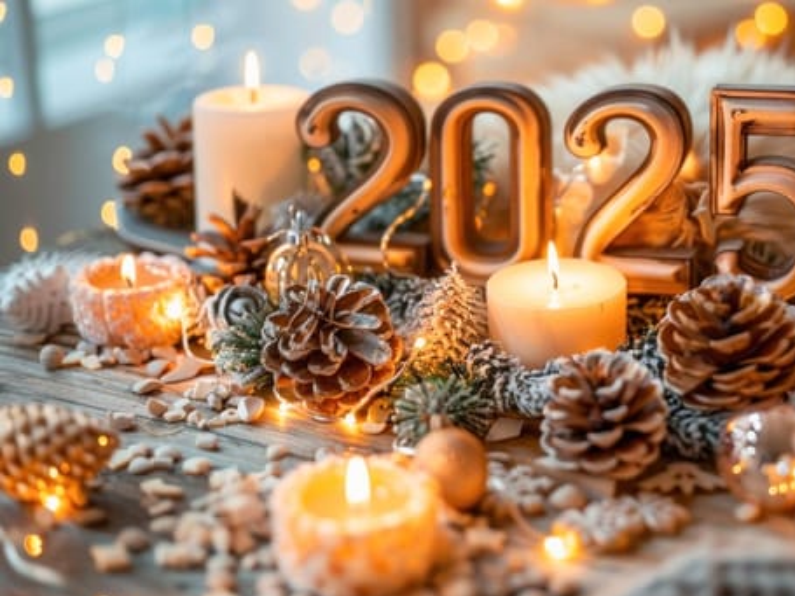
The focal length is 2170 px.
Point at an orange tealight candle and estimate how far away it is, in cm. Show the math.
Pixel: (355, 528)
Endpoints: (271, 530), (437, 525)
Size in the image = sqrt((437 - 271)^2 + (530 - 525)^2) = 166 px
Actual size: about 6.5 cm
Depth = focal length * actual size / size in the image = 2170 * 6.5 / 166 = 85.0 cm
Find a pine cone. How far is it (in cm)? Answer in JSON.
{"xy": [731, 345], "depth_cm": 94.2}
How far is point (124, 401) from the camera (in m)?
1.02
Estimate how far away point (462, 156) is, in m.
1.08
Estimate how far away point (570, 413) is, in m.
0.93
